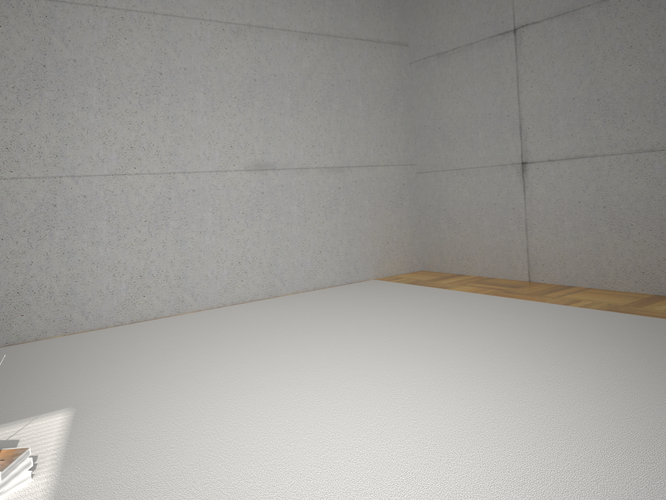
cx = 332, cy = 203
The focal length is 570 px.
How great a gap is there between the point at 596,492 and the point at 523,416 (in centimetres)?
58

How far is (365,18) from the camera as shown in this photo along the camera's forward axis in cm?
604

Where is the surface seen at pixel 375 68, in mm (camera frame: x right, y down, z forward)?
(452, -1435, 6106)

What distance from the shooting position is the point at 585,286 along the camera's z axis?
4840 mm

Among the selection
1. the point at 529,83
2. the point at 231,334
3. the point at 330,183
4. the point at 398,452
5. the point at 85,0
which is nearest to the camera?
the point at 398,452

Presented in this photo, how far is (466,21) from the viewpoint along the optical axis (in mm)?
5704

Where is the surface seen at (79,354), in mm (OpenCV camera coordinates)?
(-1634, 970, 3709)

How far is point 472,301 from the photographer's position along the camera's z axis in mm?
4585

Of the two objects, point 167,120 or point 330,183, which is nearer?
point 167,120

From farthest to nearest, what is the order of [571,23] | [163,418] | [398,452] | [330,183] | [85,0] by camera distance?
[330,183] → [571,23] → [85,0] → [163,418] → [398,452]

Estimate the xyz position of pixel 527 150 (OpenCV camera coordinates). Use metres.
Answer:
(1.76, -0.48, 5.22)

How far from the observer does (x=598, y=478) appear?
5.85ft

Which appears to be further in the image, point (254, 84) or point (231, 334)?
point (254, 84)

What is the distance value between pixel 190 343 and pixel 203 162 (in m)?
1.74

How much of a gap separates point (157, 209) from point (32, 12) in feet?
5.65

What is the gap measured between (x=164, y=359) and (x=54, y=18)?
2.70 meters

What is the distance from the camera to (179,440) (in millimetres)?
2269

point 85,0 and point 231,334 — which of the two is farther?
point 85,0

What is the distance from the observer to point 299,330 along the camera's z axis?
3977 millimetres

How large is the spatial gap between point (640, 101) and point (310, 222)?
2994 mm

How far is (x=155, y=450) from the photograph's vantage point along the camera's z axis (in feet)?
7.20

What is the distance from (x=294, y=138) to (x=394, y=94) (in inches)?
54.9

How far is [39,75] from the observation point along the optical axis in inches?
167
